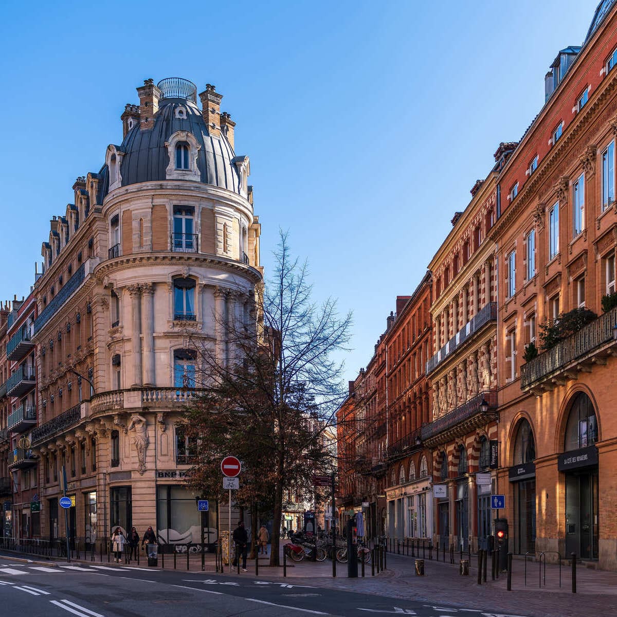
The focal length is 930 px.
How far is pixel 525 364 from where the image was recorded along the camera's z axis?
3344cm

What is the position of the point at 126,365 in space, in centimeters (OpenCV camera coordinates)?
(-953, 298, 4856)

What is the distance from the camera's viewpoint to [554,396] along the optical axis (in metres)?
31.5

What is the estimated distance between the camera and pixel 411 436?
198ft

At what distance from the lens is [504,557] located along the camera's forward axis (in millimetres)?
25094

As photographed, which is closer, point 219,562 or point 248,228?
point 219,562

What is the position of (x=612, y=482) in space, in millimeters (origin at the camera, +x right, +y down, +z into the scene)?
(8536, 4885, 25984)

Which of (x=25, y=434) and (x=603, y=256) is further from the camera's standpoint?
(x=25, y=434)

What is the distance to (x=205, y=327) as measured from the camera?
1911 inches

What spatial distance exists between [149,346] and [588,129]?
2643 centimetres

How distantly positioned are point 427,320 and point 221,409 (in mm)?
26667

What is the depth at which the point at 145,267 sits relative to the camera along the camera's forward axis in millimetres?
48438

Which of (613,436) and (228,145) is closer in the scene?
(613,436)

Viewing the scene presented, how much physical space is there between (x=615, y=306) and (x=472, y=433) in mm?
20381

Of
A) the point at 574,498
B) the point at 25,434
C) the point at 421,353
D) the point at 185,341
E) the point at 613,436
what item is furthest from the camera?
the point at 25,434

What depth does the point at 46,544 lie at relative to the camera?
5397 cm

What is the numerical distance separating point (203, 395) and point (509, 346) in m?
13.4

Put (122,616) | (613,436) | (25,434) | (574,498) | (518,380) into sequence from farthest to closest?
(25,434), (518,380), (574,498), (613,436), (122,616)

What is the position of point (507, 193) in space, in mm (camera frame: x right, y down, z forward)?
(8492, -4911, 39562)

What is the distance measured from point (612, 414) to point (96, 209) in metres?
34.3

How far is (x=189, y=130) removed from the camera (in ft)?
167

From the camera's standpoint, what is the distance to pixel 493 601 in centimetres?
1767

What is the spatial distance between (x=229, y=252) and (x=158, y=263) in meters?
4.04
